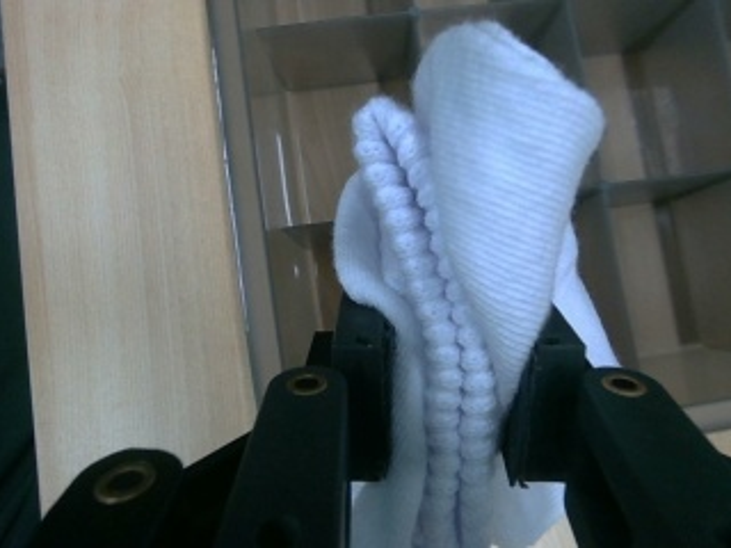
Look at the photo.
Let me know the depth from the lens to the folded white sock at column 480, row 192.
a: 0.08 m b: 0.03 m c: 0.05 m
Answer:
a
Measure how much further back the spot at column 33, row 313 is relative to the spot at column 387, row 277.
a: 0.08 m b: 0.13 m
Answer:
b
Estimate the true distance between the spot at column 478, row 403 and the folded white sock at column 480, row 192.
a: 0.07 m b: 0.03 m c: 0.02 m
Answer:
b
